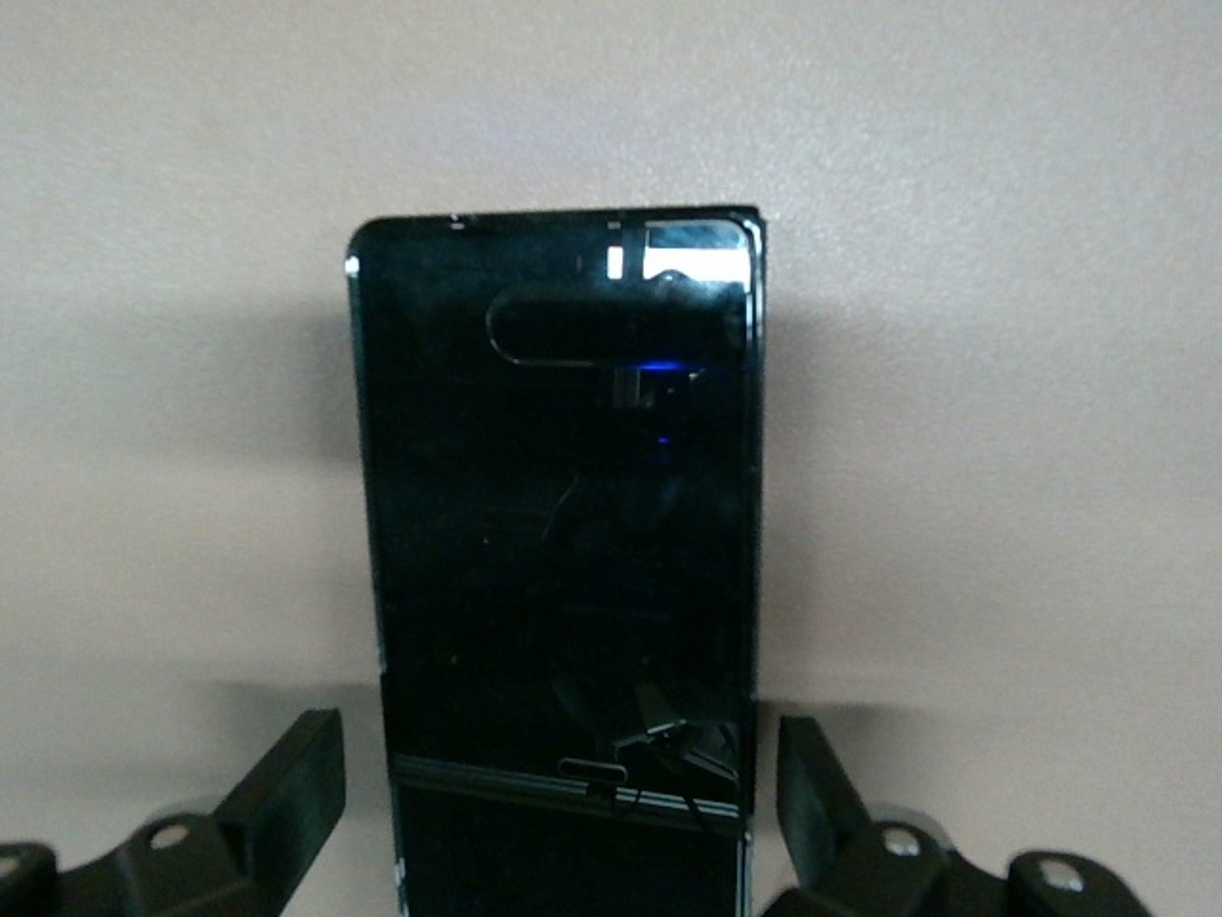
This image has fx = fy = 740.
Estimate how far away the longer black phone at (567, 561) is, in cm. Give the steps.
Physical span ~ 6.7 cm
Endpoints: (371, 561), (758, 561)
Apparent span = 758 - 371 = 387 px
Distance = focal length * physical span / apparent span = 740 * 6.7 / 387 = 12.8 cm
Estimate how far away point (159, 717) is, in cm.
16.1
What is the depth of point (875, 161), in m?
0.127
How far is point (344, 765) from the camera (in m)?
0.151
